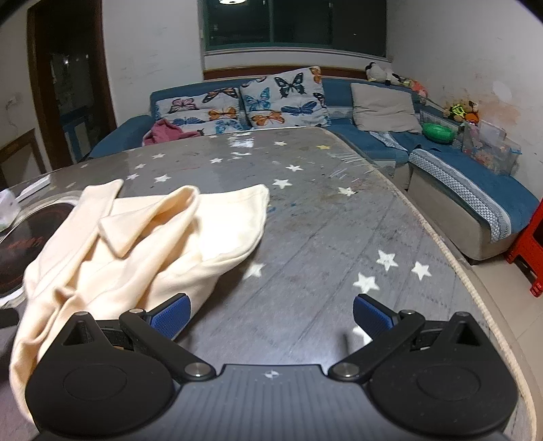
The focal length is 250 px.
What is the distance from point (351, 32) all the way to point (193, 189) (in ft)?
9.68

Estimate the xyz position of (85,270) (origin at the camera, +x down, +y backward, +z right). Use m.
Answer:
(0.035, -0.195, -0.181)

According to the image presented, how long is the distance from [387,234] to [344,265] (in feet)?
0.23

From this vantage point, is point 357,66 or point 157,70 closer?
point 157,70

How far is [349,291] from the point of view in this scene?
0.652 feet

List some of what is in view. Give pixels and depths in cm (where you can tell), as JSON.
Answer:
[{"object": "green bowl", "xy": [438, 131], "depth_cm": 145.3}, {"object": "clear plastic bin", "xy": [490, 151]}, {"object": "blue sofa", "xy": [458, 176], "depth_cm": 106.8}, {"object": "cream garment", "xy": [136, 251], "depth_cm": 17.1}]

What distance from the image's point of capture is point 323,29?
197.4 centimetres

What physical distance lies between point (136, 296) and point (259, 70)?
89.55 inches

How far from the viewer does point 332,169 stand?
0.38m

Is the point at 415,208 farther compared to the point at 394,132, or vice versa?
the point at 394,132

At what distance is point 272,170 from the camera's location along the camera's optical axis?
0.38 meters

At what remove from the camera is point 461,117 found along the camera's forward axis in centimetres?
138.4

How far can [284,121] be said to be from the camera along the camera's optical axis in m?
1.62

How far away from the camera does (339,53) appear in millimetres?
2000

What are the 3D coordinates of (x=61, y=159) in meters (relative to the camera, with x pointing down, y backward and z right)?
(-0.730, -1.721, -2.033)

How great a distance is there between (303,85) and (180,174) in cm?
158.3

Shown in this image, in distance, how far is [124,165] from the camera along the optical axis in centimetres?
44.1

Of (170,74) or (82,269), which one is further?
(170,74)
